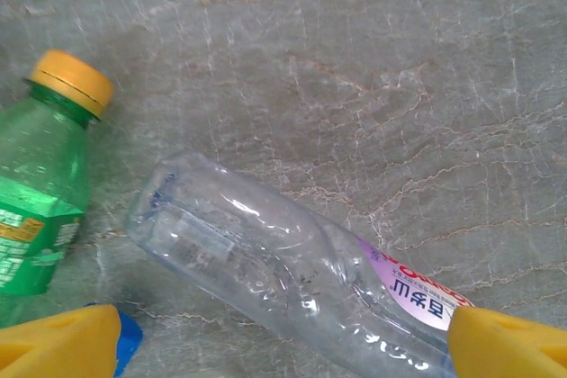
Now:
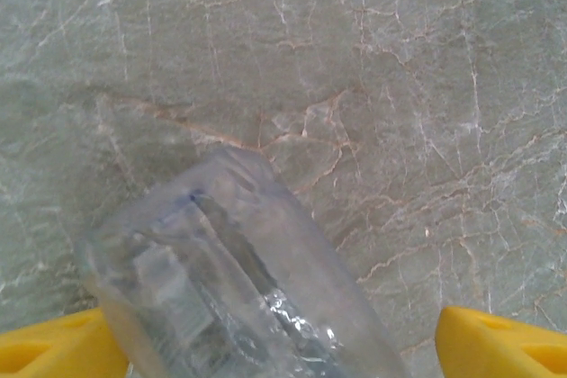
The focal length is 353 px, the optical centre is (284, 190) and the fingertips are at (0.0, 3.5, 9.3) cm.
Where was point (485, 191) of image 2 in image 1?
[522, 134]
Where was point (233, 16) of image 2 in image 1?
[362, 20]
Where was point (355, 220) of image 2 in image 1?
[428, 139]
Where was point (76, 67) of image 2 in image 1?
[282, 42]
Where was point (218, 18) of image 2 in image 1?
[353, 21]
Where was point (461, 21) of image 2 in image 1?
[504, 26]
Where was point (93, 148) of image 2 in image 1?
[286, 82]
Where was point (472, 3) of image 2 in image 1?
[512, 15]
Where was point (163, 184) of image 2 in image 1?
[319, 104]
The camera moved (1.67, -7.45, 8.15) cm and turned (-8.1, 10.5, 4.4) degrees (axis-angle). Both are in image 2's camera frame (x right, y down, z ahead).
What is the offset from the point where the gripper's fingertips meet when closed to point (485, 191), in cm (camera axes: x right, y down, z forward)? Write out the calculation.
In image 1: (522, 134)
Lens distortion: small
Without the rotation = (522, 134) rotated by (8.1, -10.5, -4.4) degrees = (437, 75)
Parallax in y = 75 - 191 = -116 px
Pixels from centre = 75 - 190 = -115 px
Depth = (focal length * move down - pixels from centre * move ahead) / parallax = (353 * (-7.45) - (-115) * 8.15) / (-116) = (-2629.85 - (-937.25)) / (-116) = -1692.6 / (-116) = 14.6 cm
Right of the camera = (x - centre x) * depth / focal length = (485 - 284) * 14.6 / 353 = 8.3 cm
Down from the camera = (y - centre y) * depth / focal length = (191 - 190) * 14.6 / 353 = 0.0 cm
Offset = (right, down, depth) - fingertips = (8.3, 0.0, 14.6) - (0.0, 3.5, 9.3) = (8.3, -3.5, 5.3) cm
Would closing now pinch that exact spot? no
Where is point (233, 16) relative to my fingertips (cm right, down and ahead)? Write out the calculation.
In image 1: (362, 20)
Lens distortion: small
Without the rotation = (362, 20) rotated by (8.1, -10.5, -4.4) degrees = (284, -45)
Parallax in y = -45 - 16 = -61 px
Pixels from centre = -45 - 190 = -235 px
Depth = (focal length * move down - pixels from centre * move ahead) / parallax = (353 * (-7.45) - (-235) * 8.15) / (-61) = (-2629.85 - (-1915.25)) / (-61) = -714.6 / (-61) = 11.7 cm
Right of the camera = (x - centre x) * depth / focal length = (233 - 284) * 11.7 / 353 = -1.7 cm
Down from the camera = (y - centre y) * depth / focal length = (16 - 190) * 11.7 / 353 = -5.8 cm
Offset = (right, down, depth) - fingertips = (-1.7, -5.8, 11.7) - (0.0, 3.5, 9.3) = (-1.7, -9.3, 2.4) cm
Would closing now pinch that exact spot? no
